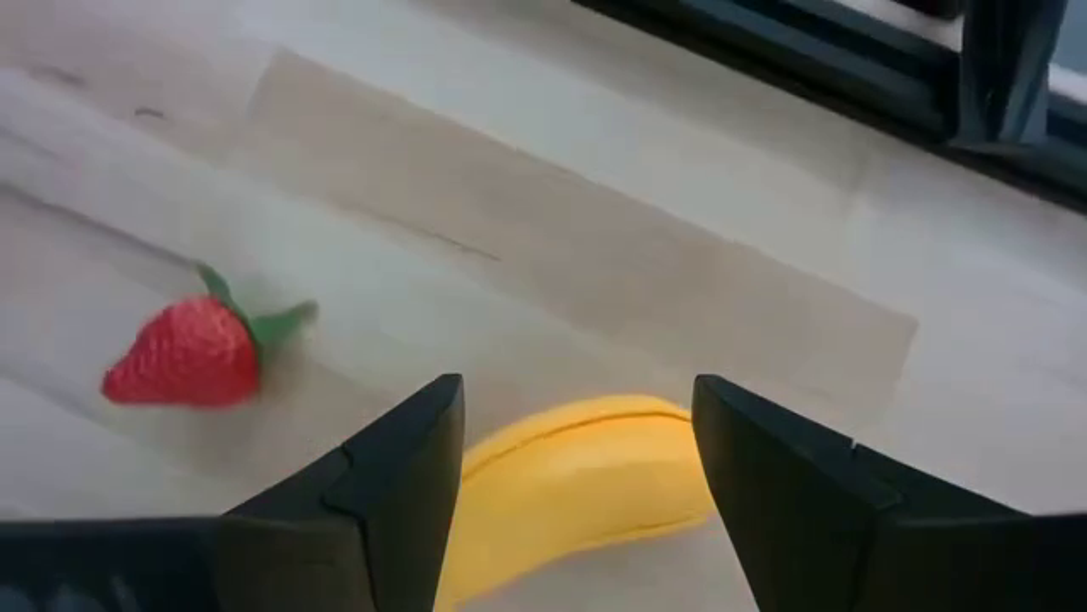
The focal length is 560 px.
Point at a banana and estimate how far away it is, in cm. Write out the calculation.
Location: (583, 481)
Opposite edges: (531, 416), (577, 550)
Size in pixels = √((577 − 531)² + (550 − 416)²) = 142 px
Actual size ≈ 3.7 cm
Distance = focal length × actual size ÷ size in pixels = 560 × 3.7 ÷ 142 = 14.6 cm
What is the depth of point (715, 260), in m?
0.178
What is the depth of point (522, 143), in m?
0.182
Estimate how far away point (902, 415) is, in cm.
17.4
